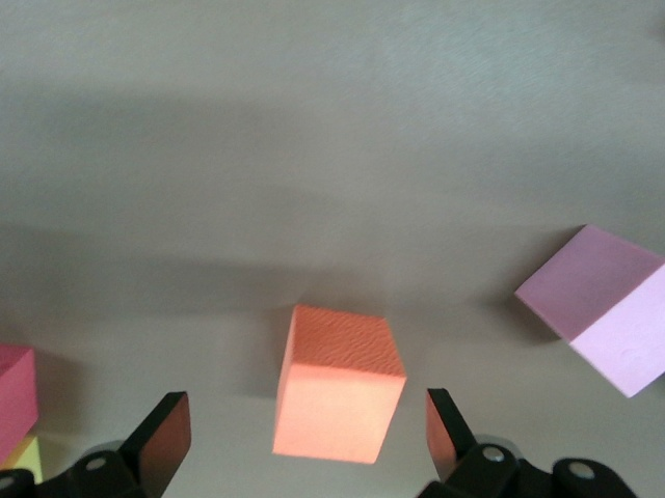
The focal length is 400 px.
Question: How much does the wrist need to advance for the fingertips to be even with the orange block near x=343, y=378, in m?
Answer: 0.040

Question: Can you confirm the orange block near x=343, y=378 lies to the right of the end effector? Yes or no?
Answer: yes

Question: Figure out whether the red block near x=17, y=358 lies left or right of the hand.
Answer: left

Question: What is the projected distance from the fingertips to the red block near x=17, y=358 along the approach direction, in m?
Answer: 0.075

